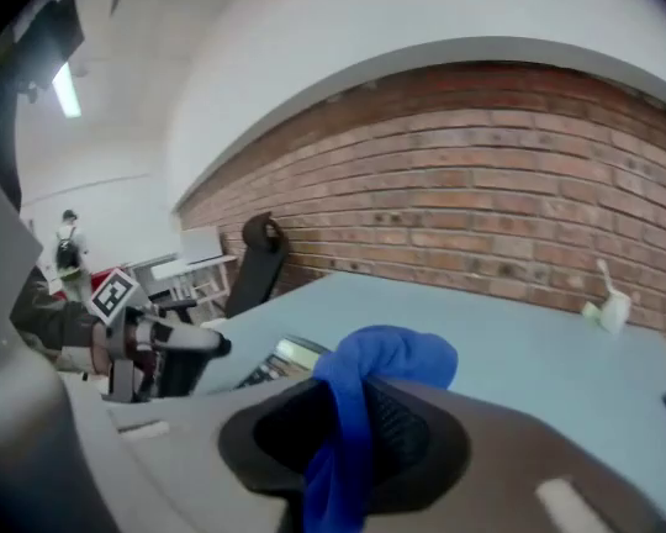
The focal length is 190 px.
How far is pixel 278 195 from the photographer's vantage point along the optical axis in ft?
3.01

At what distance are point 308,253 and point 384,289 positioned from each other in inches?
16.96

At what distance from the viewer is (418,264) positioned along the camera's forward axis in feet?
1.82

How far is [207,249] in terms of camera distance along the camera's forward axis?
1341 mm

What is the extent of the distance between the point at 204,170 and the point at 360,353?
5.620ft

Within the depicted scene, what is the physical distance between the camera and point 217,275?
1.41m

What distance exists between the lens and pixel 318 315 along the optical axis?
0.44 meters

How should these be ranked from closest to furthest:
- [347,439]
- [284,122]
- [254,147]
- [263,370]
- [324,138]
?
[347,439] < [263,370] < [324,138] < [284,122] < [254,147]

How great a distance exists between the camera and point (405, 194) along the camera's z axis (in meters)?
0.54

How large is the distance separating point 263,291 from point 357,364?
26.56 inches

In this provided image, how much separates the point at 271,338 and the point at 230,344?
15.6 centimetres

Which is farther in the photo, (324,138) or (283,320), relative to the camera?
(324,138)

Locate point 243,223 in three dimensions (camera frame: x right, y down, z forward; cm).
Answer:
(-61.5, -29.5, 122.5)

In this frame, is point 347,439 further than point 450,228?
No

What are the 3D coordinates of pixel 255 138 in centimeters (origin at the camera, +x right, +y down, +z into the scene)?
(-43.0, -70.0, 89.6)

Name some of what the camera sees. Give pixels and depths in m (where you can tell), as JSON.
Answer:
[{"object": "cloth", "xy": [391, 353]}, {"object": "calculator", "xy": [278, 362], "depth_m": 0.247}]

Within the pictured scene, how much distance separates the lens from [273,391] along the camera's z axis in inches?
2.89

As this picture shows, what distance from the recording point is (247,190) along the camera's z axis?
43.47 inches
